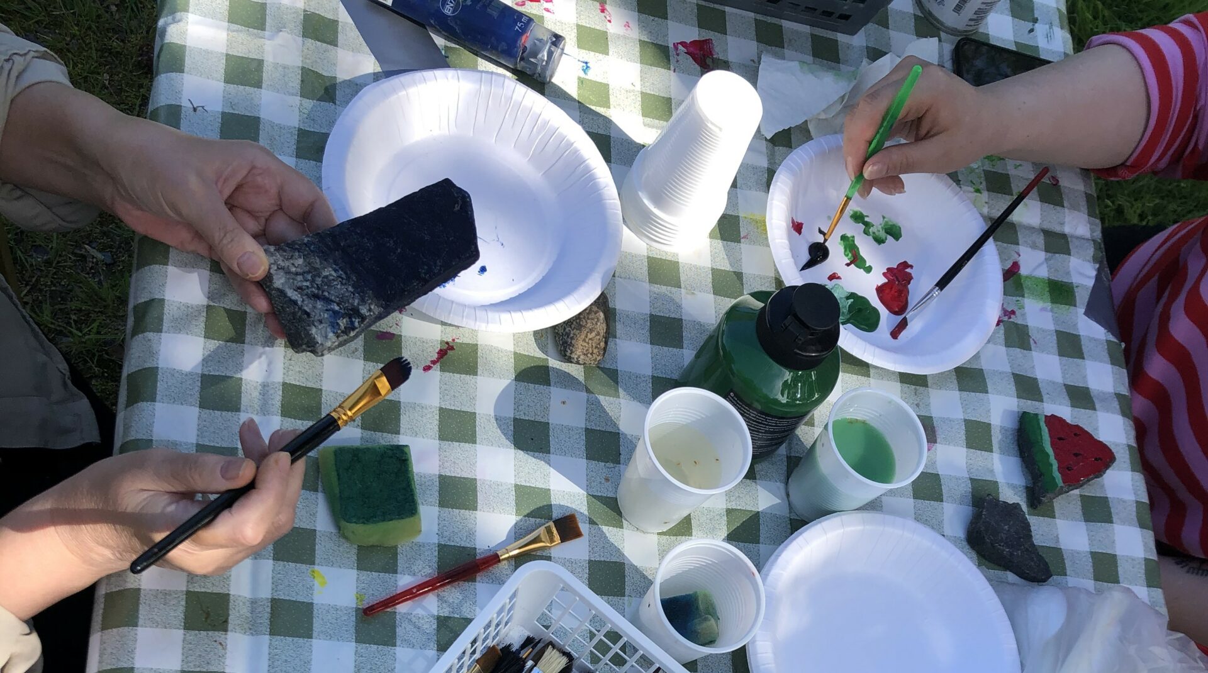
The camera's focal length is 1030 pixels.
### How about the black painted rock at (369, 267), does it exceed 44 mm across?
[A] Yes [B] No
[A] Yes

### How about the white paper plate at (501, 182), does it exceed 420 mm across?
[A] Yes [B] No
[B] No

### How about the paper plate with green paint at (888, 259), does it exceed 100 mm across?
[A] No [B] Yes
[B] Yes

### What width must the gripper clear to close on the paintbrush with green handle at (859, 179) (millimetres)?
9 mm

